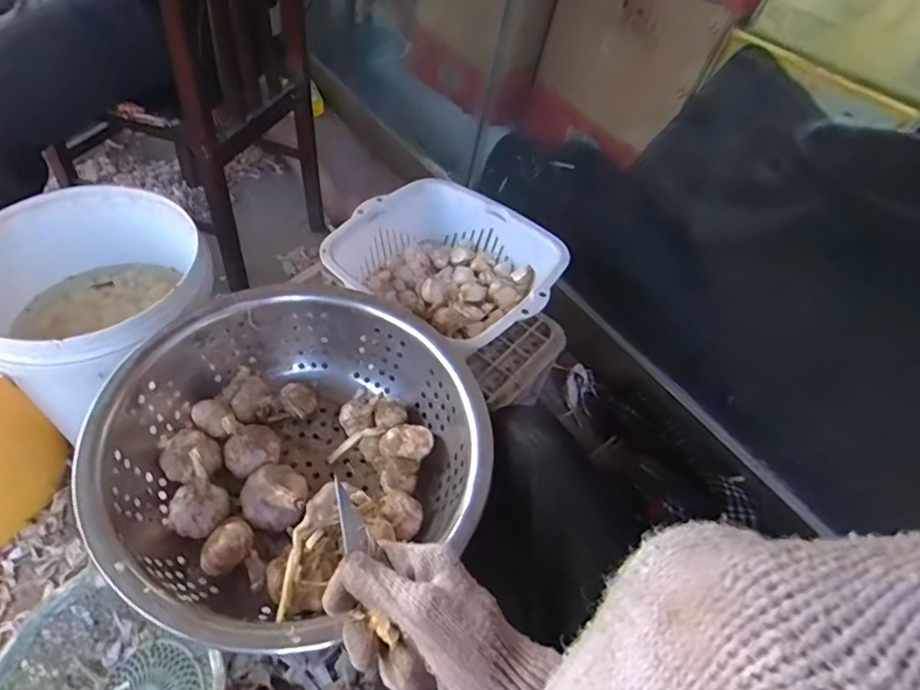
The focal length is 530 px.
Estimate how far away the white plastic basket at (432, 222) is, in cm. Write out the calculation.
Opposite edges: (356, 207), (538, 313)
True size ≈ 29.0 cm
Size in pixels = √((538 − 356)² + (313 − 207)²) = 211 px
Distance = focal length × true size / size in pixels = 530 × 29.0 / 211 = 72.8 cm
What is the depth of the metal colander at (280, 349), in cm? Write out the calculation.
Opposite edges: (71, 468), (492, 468)
True size ≈ 42.1 cm
Size in pixels = 492 − 71 = 421 px
Distance = focal length × true size / size in pixels = 530 × 42.1 / 421 = 53.0 cm
